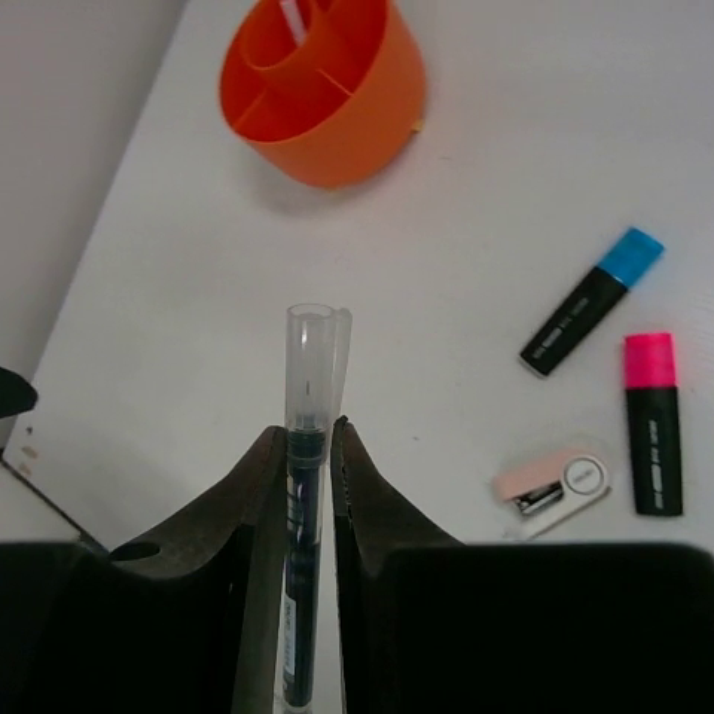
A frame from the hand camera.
Operator: Is the blue-capped highlighter at (635, 252) more than 0.43 inches wide from edge to edge? True or false?
Robot: true
Operator: The orange organiser at (327, 104) doesn't move. Which way, right or left, does the pink-capped highlighter at (652, 417) need to travel in the image to reach it?
Robot: left
Operator: Horizontally in the photo, is the path from the orange organiser at (327, 104) to the blue-capped highlighter at (635, 252) to the right or to the left?
Robot: right
Operator: From what you can see on screen, is the blue-capped highlighter at (635, 252) up or down from the pink-capped highlighter at (652, 417)?
Robot: up
Operator: Please state whether the pink-capped highlighter at (652, 417) is down or up from the orange organiser at (327, 104) in the image frame.
Robot: down
